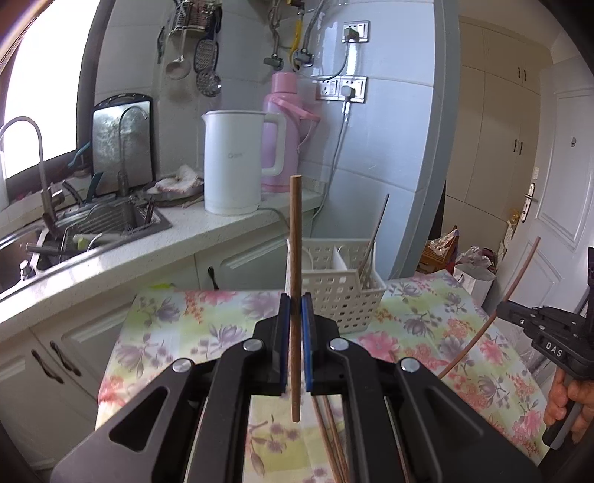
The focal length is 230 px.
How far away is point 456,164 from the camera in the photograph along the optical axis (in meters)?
1.729

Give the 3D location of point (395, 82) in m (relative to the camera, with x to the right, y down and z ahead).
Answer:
(0.275, -0.447, 0.468)

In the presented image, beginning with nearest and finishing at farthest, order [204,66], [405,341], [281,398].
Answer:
[281,398]
[405,341]
[204,66]

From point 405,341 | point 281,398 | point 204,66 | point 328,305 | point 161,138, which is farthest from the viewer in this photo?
point 161,138

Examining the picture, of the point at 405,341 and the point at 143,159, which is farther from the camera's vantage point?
the point at 143,159

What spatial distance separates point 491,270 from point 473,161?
1046 millimetres

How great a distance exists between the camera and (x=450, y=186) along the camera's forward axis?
72.67 inches

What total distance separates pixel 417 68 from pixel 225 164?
57.0 centimetres

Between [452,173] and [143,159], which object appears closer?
[143,159]

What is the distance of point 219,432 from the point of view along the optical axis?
0.040m

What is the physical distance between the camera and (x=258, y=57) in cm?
69.5

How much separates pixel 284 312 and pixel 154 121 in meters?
0.890

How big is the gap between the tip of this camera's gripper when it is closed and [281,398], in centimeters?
22.6

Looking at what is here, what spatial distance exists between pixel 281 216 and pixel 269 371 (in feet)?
1.858

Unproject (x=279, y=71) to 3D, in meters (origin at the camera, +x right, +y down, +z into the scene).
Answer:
(-0.061, -0.659, 0.691)

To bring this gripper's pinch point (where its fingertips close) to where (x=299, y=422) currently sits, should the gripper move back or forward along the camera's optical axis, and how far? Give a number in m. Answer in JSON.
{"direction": "forward", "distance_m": 0.105}

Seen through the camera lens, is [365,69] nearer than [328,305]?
No

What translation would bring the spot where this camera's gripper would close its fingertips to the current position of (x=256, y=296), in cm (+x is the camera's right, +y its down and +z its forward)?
(-7.7, 6.8, 30.9)

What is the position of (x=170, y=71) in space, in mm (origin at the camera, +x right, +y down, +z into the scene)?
(-397, -549, 485)

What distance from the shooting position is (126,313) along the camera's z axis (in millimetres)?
384

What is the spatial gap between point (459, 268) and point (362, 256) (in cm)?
157.1

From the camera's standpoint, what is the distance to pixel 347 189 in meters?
0.696

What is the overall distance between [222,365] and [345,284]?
0.260 metres

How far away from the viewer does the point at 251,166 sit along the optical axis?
512 mm

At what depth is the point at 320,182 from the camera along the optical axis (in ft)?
2.451

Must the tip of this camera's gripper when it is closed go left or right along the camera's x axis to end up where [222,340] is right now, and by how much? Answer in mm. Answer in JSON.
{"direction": "left", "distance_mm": 120}

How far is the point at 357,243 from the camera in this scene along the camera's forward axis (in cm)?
37.5
